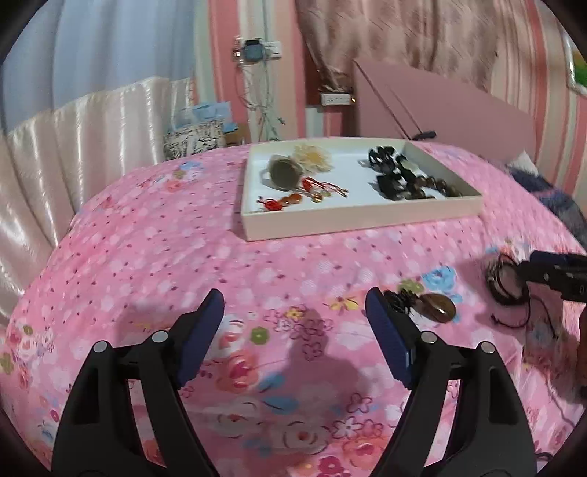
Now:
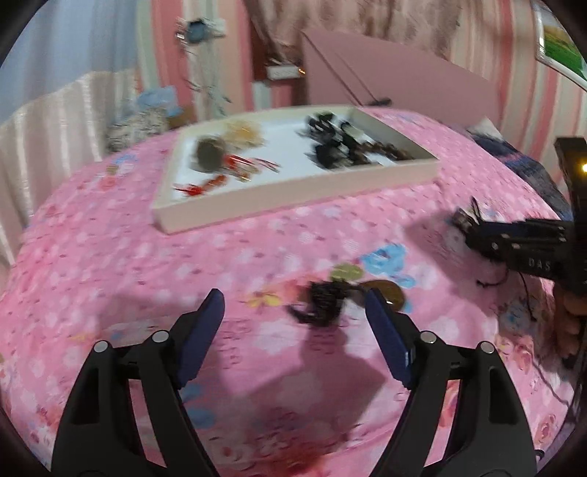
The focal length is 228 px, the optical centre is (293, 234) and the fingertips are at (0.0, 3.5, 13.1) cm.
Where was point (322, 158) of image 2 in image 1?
[385, 189]
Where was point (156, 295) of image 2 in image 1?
[240, 293]
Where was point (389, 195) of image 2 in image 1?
[441, 225]
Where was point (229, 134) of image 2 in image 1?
[299, 157]
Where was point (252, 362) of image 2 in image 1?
[333, 355]
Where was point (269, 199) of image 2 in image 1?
[343, 220]
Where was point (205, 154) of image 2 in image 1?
[280, 173]
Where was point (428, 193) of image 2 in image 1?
[473, 225]
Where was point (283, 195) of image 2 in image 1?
[355, 218]
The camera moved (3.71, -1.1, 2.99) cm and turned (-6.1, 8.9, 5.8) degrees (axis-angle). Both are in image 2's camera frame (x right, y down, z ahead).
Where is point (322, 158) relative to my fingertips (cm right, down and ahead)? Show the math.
Same point in image 1: (385, 189)
Lens distortion: too large to triangulate
Depth by eye ≈ 27.3 cm
Right of the camera ≈ 3.7 cm
Down from the camera ≈ -9.5 cm
Offset = (right, down, depth) - fingertips = (3.7, -9.5, 27.3) - (0.0, 3.5, 13.1) = (3.7, -13.0, 14.2) cm
Would closing now pinch that exact spot? no
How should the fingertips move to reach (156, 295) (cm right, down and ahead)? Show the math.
Same point in image 1: (240, 293)
Lens distortion: too large to triangulate
Depth by eye ≈ 14.8 cm
Right of the camera ≈ -10.6 cm
Down from the camera ≈ 4.7 cm
Offset = (right, down, depth) - fingertips = (-10.6, 4.7, 14.8) - (0.0, 3.5, 13.1) = (-10.6, 1.2, 1.7) cm
Would closing now pinch that exact spot? no
